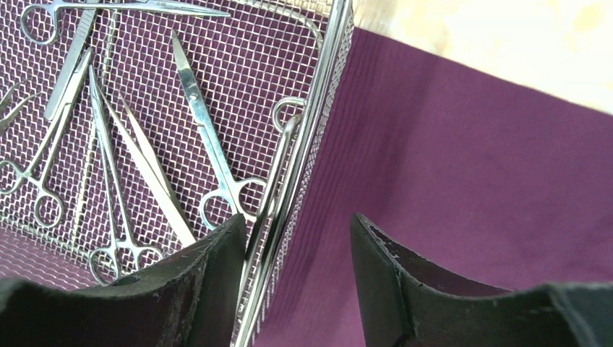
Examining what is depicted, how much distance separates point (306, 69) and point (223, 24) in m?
0.06

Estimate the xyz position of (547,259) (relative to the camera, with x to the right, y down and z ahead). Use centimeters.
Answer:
(13.5, 4.7, 17.3)

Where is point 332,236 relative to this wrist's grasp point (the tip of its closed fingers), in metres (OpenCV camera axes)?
(0.020, 0.018, 0.049)

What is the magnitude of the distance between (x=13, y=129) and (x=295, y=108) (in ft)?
0.76

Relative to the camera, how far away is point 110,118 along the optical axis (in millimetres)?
225

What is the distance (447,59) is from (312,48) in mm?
77

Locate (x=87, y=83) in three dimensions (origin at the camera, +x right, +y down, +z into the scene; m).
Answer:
(-0.161, -0.068, 0.228)

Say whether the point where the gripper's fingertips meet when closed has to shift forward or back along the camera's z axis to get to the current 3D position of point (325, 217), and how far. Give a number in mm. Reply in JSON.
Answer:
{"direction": "forward", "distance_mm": 48}

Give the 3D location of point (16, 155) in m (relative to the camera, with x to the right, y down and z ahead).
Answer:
(-0.232, -0.016, 0.247)

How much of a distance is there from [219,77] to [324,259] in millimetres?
135

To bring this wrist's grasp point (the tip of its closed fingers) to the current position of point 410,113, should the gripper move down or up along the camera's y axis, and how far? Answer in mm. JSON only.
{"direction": "up", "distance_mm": 56}

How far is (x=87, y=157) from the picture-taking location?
23.3 cm

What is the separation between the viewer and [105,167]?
22.5 cm

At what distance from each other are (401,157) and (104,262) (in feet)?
0.77

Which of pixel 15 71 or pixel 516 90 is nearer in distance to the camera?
pixel 516 90

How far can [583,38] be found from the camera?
0.16 m

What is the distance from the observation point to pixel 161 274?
0.08 meters

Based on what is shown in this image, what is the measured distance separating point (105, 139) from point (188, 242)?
94 millimetres

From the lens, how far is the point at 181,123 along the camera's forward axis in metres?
0.21

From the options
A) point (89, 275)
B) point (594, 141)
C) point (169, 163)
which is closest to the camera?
point (594, 141)

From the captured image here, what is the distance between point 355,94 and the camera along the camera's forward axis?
184mm

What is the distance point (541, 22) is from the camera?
16.3cm

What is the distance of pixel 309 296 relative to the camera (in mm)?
207

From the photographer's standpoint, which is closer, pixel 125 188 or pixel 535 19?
pixel 535 19

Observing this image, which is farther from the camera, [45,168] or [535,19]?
[45,168]

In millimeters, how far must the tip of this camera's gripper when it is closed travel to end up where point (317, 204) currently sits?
49

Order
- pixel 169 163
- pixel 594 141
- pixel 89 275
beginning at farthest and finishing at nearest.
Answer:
pixel 89 275 → pixel 169 163 → pixel 594 141
